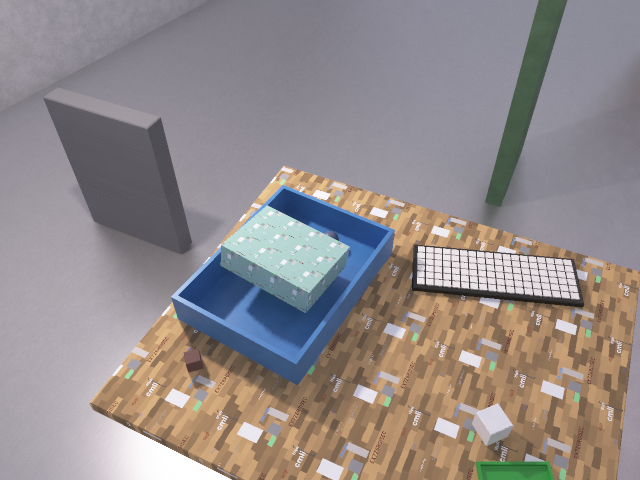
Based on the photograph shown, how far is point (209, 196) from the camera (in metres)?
2.632

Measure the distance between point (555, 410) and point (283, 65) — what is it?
2844 millimetres

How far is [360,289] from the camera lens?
3.961 feet

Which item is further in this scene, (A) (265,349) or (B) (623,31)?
(B) (623,31)

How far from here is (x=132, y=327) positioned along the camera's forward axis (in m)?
2.127

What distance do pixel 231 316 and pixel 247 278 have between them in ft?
0.299

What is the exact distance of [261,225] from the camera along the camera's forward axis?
1.218 metres

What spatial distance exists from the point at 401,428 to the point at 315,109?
2.350 metres

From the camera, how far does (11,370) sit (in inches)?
78.94

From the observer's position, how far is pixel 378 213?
4.632 ft

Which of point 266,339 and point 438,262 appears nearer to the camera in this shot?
point 266,339

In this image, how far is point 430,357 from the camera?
44.27 inches

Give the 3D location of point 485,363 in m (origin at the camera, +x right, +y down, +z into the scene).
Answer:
(0.323, 0.241, 1.114)

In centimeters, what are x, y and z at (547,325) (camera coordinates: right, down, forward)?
(46.8, 17.6, 117.4)

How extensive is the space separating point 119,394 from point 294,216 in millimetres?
573

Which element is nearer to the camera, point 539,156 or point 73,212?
point 73,212

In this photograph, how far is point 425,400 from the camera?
3.479 ft
